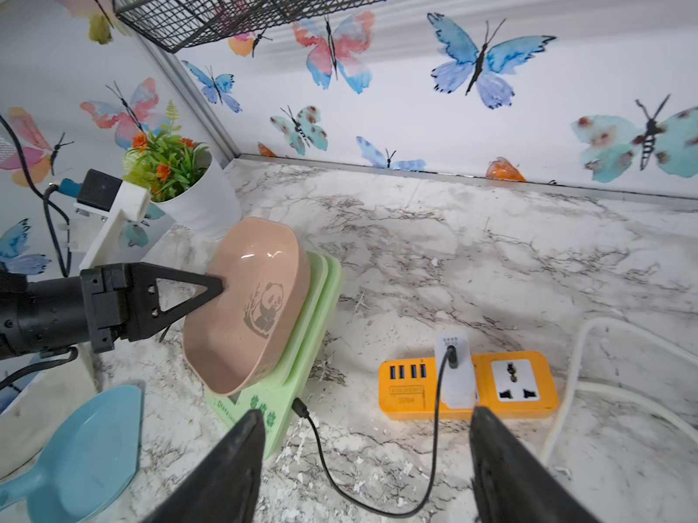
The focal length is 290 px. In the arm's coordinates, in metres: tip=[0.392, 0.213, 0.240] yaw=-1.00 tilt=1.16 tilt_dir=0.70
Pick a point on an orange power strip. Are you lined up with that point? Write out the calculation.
Orange power strip: pixel (407, 376)
Going straight down, the gripper lands at: (431, 483)
Error right in the picture ~ -0.009 m
Error up in the picture ~ 0.080 m
Picture right, in the arm's axes = (cos(yaw), sin(yaw)) = (cos(-1.00), sin(-1.00)) = (0.540, -0.841)
Picture up, in the arm's axes = (-sin(yaw), cos(yaw)) = (0.841, 0.540)
Move = error right * picture right + error up * picture up = -0.009 * (0.540, -0.841) + 0.080 * (0.841, 0.540) = (0.062, 0.051) m
Target = tip + move = (0.392, 0.213) + (0.062, 0.051) = (0.454, 0.264) m
Length of the move = sqrt(0.062**2 + 0.051**2) = 0.080 m
Lined up (within 0.02 m)? 0.080 >= 0.02, so no
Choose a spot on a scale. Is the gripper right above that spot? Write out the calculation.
Scale: pixel (270, 396)
Going straight down, the gripper lands at: (431, 483)
Error right in the picture ~ -0.130 m
Error up in the picture ~ 0.056 m
Picture right, in the arm's axes = (cos(yaw), sin(yaw)) = (cos(-1.00), sin(-1.00)) = (0.540, -0.841)
Picture up, in the arm's axes = (-sin(yaw), cos(yaw)) = (0.841, 0.540)
Move = error right * picture right + error up * picture up = -0.130 * (0.540, -0.841) + 0.056 * (0.841, 0.540) = (-0.023, 0.140) m
Target = tip + move = (0.392, 0.213) + (-0.023, 0.140) = (0.369, 0.353) m
Length of the move = sqrt((-0.023)**2 + 0.140**2) = 0.142 m
Lined up (within 0.02 m)? 0.142 >= 0.02, so no
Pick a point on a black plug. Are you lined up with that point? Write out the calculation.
Black plug: pixel (450, 349)
Going straight down, the gripper lands at: (431, 483)
Error right in the picture ~ 0.036 m
Error up in the picture ~ 0.072 m
Picture right, in the arm's axes = (cos(yaw), sin(yaw)) = (cos(-1.00), sin(-1.00)) = (0.540, -0.841)
Picture up, in the arm's axes = (-sin(yaw), cos(yaw)) = (0.841, 0.540)
Move = error right * picture right + error up * picture up = 0.036 * (0.540, -0.841) + 0.072 * (0.841, 0.540) = (0.080, 0.009) m
Target = tip + move = (0.392, 0.213) + (0.080, 0.009) = (0.472, 0.222) m
Length of the move = sqrt(0.080**2 + 0.009**2) = 0.081 m
Lined up (within 0.02 m)? 0.081 >= 0.02, so no
